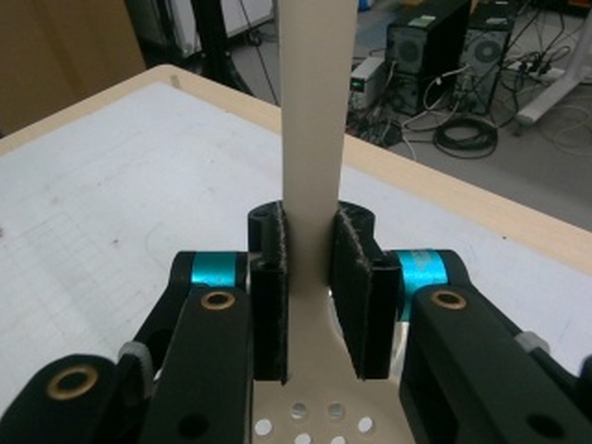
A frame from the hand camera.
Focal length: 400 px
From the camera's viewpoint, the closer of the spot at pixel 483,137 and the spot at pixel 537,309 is the spot at pixel 537,309.
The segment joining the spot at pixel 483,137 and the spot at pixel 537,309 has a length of 139.3 centimetres.
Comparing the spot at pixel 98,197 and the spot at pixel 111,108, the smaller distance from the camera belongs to the spot at pixel 98,197.
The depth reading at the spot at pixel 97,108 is 65.2 centimetres.
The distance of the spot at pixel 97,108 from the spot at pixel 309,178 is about 67.8 centimetres.
